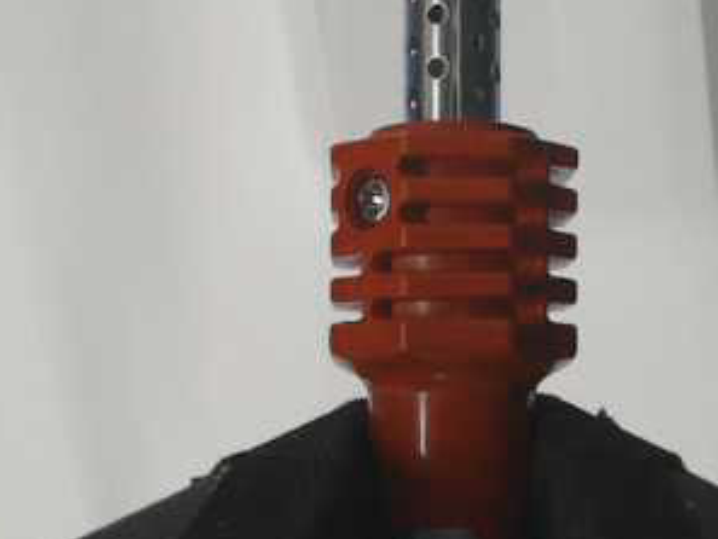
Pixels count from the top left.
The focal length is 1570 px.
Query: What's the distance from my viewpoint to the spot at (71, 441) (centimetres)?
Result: 26.8 centimetres
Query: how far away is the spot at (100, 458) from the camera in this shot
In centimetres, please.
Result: 26.9 centimetres
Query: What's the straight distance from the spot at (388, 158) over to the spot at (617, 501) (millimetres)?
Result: 50 millimetres
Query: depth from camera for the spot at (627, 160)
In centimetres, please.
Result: 23.2 centimetres
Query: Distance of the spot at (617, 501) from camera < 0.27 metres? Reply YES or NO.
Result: YES
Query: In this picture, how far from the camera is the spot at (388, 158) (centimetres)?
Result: 15.0 centimetres
